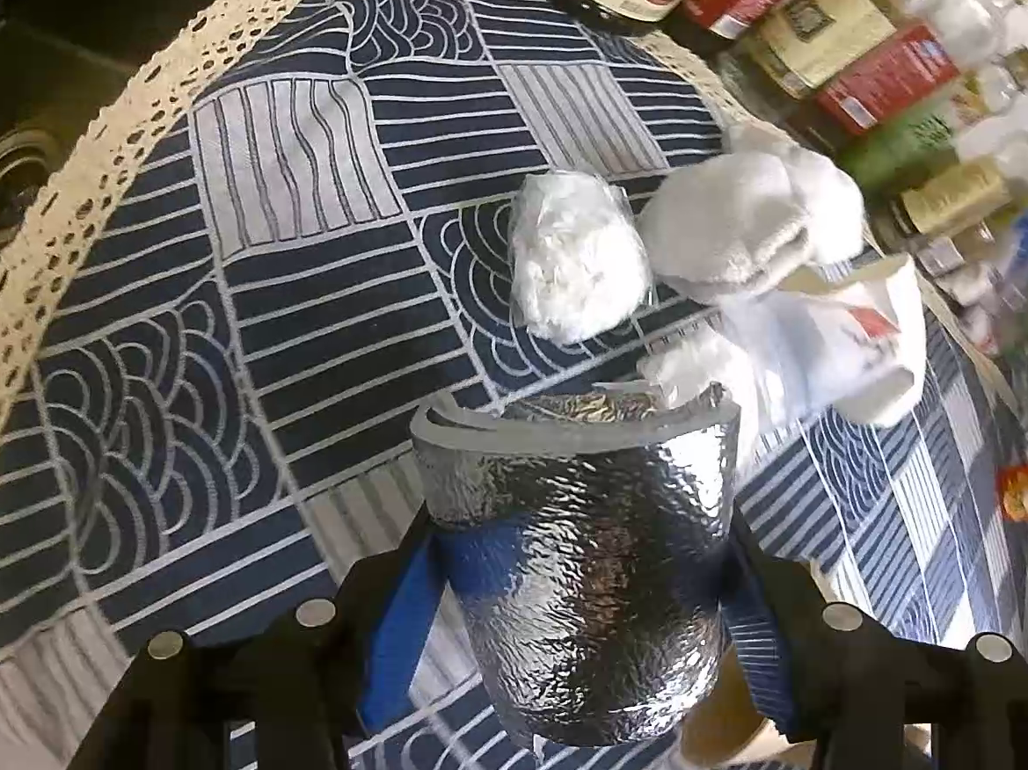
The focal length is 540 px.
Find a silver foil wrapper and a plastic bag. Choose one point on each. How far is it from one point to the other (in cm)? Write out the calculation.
Silver foil wrapper: at (583, 535), depth ≈ 7.9 cm
Plastic bag: at (579, 254), depth ≈ 16.8 cm
Offset in the image plane ≈ 6.2 cm
Depth offset = 16.8 - 7.9 = 8.9 cm
Straight-line distance = √(offset in the image plane² + depth offset²) = √(6.2² + 8.9²) = 10.8 cm
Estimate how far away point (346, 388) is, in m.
0.154
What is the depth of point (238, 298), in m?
0.140
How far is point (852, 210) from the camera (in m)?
0.274
